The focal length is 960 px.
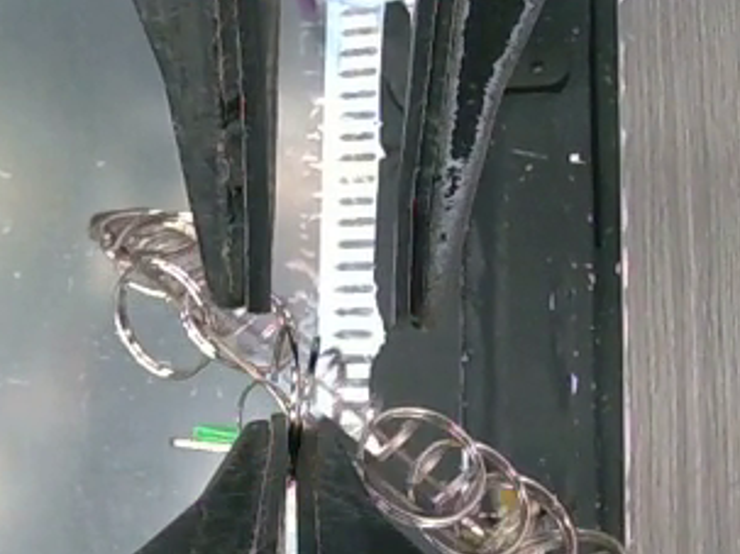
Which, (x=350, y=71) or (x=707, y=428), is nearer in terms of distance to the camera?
(x=707, y=428)

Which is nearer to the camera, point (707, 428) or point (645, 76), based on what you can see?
point (707, 428)

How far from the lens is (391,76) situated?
1.554ft

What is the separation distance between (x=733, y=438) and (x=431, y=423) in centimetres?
12.9

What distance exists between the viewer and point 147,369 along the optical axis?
1.511 ft

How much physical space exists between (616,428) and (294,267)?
16.6 centimetres

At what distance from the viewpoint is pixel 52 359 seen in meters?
0.473

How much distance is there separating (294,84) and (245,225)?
1.208 feet

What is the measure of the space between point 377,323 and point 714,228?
15.6 cm

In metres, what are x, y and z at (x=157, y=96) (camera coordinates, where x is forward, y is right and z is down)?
(0.495, -0.110, -0.093)

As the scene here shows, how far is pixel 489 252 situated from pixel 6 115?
0.881ft

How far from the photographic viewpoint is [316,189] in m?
0.469

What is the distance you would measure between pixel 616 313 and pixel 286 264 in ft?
0.507

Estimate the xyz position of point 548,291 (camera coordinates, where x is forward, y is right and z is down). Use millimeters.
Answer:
(440, 80, 7)

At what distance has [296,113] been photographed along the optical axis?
1.574ft

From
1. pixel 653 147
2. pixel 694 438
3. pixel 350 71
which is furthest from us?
pixel 350 71

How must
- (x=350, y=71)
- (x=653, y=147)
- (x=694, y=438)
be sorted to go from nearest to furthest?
1. (x=694, y=438)
2. (x=653, y=147)
3. (x=350, y=71)

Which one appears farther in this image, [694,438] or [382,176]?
[382,176]

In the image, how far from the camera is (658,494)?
1.360 feet

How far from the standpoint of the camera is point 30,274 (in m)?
0.485

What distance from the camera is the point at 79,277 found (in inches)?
18.91

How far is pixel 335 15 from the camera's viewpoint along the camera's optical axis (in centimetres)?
48.7

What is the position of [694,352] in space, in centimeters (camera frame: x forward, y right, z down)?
(42.5, 14.1, 3.4)
